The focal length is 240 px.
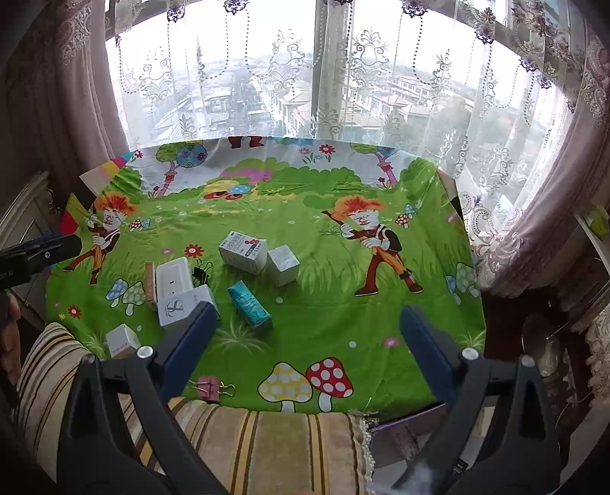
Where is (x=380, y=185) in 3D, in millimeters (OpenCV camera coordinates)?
(177, -127, 555)

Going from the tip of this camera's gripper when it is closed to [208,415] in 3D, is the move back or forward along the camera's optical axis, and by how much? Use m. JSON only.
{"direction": "forward", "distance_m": 0.041}

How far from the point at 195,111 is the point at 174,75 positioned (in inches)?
5.79

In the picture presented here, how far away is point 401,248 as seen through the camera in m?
0.418

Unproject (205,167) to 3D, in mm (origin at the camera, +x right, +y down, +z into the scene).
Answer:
(-294, -197, 601)

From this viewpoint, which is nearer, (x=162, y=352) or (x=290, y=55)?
(x=162, y=352)

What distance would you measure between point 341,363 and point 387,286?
0.484 feet

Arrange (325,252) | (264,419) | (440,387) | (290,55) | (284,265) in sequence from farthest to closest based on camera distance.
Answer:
(290,55) > (325,252) > (284,265) > (264,419) > (440,387)

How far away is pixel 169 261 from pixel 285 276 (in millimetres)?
222

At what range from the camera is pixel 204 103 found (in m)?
0.557

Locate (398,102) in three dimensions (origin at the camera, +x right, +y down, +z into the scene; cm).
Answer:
(25.4, -38.1, 55.3)

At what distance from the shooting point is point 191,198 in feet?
1.667

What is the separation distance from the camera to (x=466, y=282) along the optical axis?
322mm

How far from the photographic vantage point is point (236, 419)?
0.176 m

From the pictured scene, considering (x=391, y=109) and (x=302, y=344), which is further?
(x=391, y=109)

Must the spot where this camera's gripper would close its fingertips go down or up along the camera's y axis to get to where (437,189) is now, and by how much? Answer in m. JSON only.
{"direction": "up", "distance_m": 0.129}

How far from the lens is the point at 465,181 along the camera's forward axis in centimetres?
71.3

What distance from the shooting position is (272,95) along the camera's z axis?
591mm

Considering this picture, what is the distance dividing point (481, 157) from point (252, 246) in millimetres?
798

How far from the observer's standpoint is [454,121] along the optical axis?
0.552m

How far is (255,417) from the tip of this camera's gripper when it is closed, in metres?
0.173

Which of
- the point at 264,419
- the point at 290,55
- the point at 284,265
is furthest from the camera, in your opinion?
the point at 290,55

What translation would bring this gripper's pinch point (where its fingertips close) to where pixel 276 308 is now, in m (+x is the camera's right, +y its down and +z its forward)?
(-0.047, 0.067, 0.193)

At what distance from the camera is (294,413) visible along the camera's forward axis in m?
0.210

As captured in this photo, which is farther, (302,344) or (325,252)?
(325,252)

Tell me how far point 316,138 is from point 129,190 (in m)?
0.555

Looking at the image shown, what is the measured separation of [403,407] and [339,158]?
0.579 meters
